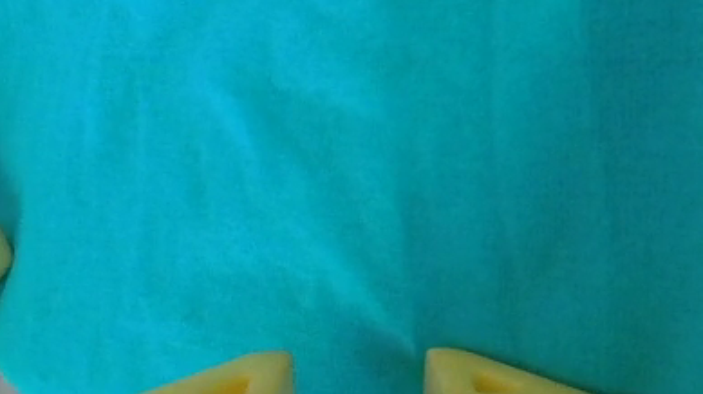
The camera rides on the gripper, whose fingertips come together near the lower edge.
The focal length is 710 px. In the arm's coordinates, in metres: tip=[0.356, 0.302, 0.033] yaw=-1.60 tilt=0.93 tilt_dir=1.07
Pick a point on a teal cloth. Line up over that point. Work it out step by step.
Teal cloth: at (409, 22)
Going straight down, the gripper lands at: (395, 369)
Error right in the image ≈ -0.001 m
Error up in the image ≈ 0.047 m
Image right, in the arm's axes = (cos(yaw), sin(yaw)) = (cos(-1.60), sin(-1.60)) = (-0.029, -1.000)
Image up, in the arm's axes = (-sin(yaw), cos(yaw)) = (1.000, -0.029)
Move = error right · image right + error up · image up = -0.001 · (-0.029, -1.000) + 0.047 · (1.000, -0.029) = (0.047, 0.000) m
Target = tip + move = (0.356, 0.302) + (0.047, 0.000) = (0.403, 0.302) m
Length of the move = √(0.047² + 0.000²) = 0.047 m
Lined up before the move (within 0.02 m)? 0.047 ≥ 0.02, so no
